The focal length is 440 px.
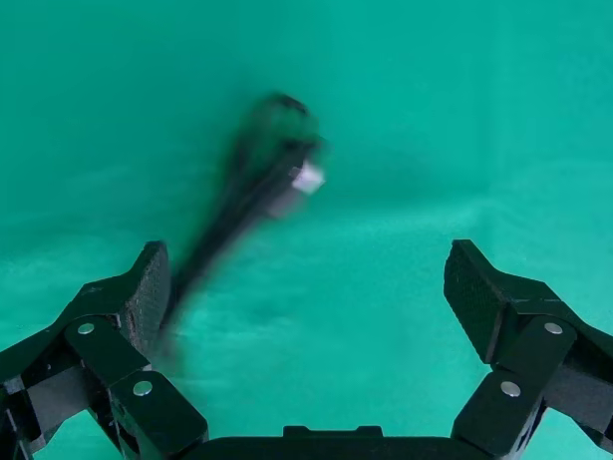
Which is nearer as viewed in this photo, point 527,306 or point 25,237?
point 527,306

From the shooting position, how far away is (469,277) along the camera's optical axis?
0.135m

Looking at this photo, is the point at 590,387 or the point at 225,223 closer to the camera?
the point at 590,387

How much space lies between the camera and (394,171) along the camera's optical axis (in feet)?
0.677

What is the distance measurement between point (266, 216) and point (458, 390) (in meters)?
0.145

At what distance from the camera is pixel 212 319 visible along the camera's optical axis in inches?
7.61

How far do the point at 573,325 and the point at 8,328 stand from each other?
0.196m

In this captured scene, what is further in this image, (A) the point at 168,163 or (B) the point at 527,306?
(A) the point at 168,163

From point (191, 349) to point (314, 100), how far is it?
123 millimetres

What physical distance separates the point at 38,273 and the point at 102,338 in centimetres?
10.0

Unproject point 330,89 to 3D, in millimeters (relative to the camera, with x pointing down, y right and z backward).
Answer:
(-61, 10, -191)

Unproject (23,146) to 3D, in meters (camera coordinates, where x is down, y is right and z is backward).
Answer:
(-0.032, -0.109, -0.160)

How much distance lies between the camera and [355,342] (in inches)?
8.51

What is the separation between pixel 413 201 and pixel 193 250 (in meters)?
0.105

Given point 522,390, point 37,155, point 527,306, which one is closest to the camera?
point 522,390

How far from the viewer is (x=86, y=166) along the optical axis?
0.168 metres

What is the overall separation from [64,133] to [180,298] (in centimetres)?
8.2

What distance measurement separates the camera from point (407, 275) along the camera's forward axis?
8.58 inches

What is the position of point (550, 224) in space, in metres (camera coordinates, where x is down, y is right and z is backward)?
(-0.003, 0.130, -0.238)

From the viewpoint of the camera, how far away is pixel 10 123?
158 millimetres

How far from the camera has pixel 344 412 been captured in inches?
8.71

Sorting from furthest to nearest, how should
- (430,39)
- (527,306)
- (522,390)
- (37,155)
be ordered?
(430,39)
(37,155)
(527,306)
(522,390)

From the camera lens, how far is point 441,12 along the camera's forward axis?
0.659 feet
